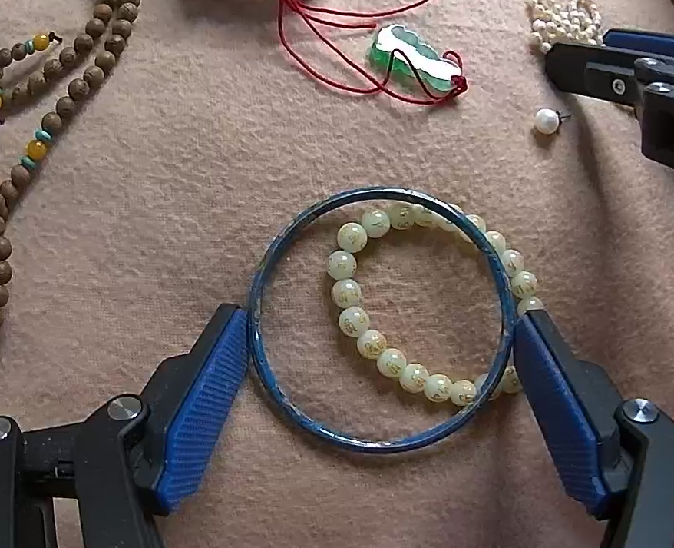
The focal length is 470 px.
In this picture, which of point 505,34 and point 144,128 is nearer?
point 144,128

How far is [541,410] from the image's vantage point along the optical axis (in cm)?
9.8

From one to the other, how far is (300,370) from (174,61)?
98 millimetres

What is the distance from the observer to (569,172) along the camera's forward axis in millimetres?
141

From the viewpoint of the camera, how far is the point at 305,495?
0.116 m

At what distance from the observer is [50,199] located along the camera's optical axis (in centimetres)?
11.8

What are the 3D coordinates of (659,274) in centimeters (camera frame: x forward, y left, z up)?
(14.0, -11.3, -0.5)

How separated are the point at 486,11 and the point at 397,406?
0.460ft

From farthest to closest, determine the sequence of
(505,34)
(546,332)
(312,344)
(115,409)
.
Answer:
(505,34) > (312,344) > (546,332) > (115,409)

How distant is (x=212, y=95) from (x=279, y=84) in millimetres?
21

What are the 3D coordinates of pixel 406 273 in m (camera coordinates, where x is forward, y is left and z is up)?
(0.130, -0.019, 0.000)

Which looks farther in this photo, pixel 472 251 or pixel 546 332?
pixel 472 251

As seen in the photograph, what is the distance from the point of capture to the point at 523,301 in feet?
0.425

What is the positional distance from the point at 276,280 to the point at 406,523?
3.00 inches

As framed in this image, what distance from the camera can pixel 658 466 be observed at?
60 mm

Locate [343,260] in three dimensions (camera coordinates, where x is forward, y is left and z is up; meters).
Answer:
(0.123, -0.002, 0.004)

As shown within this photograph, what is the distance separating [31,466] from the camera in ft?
0.234

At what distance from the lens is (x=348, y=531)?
116 mm

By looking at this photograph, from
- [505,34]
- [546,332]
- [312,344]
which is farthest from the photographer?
[505,34]

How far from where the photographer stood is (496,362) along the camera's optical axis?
124mm

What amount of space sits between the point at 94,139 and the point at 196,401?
84 millimetres

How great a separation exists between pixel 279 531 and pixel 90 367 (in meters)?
0.065

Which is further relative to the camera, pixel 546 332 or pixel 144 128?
pixel 144 128
